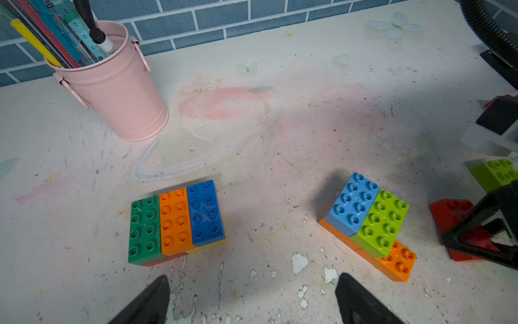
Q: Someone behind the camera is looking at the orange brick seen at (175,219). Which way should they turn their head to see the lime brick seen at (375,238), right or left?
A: right
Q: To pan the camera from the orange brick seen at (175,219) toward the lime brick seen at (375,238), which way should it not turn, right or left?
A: left
